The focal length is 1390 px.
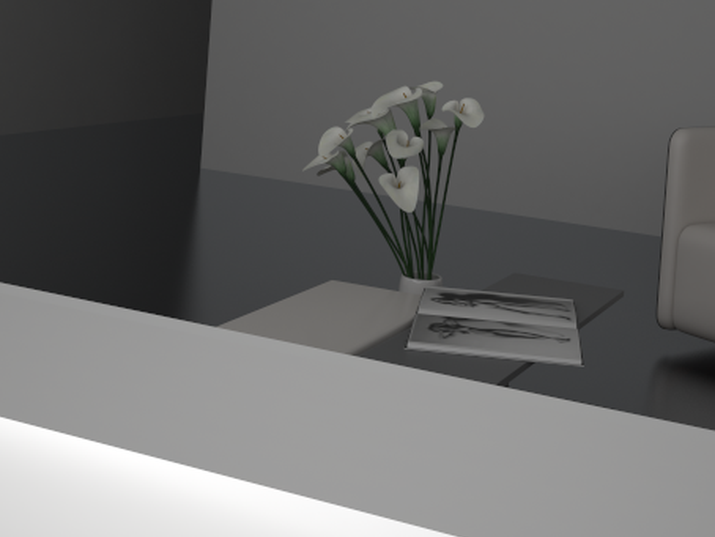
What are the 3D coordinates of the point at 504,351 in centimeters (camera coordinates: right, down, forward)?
(29, 16, 285)

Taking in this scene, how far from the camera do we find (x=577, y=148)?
6228 millimetres

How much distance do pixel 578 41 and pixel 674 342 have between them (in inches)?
85.4

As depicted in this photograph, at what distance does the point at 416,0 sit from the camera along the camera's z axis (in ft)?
21.2

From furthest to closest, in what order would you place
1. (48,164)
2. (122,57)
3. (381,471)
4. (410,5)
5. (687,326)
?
(122,57)
(48,164)
(410,5)
(687,326)
(381,471)

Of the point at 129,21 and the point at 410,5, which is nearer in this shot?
the point at 410,5

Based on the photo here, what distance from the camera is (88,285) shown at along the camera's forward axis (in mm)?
4541

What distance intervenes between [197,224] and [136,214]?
0.29 m

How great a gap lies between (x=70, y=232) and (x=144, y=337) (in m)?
4.95

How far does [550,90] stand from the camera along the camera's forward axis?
246 inches

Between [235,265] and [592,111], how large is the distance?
2014mm

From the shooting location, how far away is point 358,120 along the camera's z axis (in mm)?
3460

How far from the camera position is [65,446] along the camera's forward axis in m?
0.41

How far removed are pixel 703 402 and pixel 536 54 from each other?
2.80m

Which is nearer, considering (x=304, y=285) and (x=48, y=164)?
(x=304, y=285)

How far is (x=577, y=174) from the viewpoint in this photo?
6.25 meters

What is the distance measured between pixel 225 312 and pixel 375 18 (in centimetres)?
264

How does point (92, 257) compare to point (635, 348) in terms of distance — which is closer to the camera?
point (635, 348)

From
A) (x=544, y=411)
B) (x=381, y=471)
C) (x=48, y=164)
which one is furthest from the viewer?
(x=48, y=164)

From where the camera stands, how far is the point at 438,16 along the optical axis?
642 centimetres

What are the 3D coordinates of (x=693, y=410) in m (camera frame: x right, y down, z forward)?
(0.86, 0.36, 3.69)

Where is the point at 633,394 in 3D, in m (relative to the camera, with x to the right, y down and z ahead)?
(0.73, 0.32, 3.79)

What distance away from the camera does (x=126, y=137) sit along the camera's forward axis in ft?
26.6
